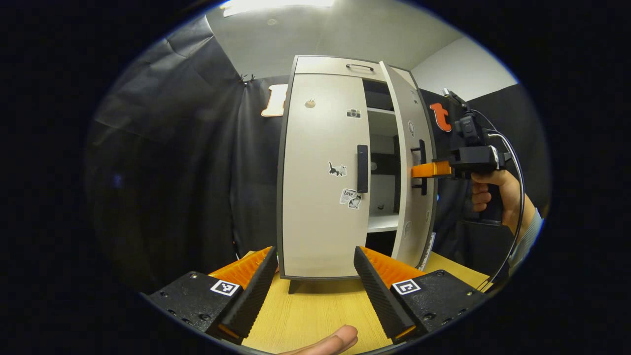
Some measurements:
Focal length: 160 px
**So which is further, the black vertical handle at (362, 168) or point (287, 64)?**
Point (287, 64), by depth.

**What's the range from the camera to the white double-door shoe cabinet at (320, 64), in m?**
It's about 0.445 meters away.

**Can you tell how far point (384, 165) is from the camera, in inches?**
Looks like 28.6 inches.

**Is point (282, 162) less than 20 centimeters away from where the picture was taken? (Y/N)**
N

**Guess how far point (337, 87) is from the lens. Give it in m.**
0.440 meters from the camera.

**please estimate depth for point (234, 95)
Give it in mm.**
756 millimeters or so.

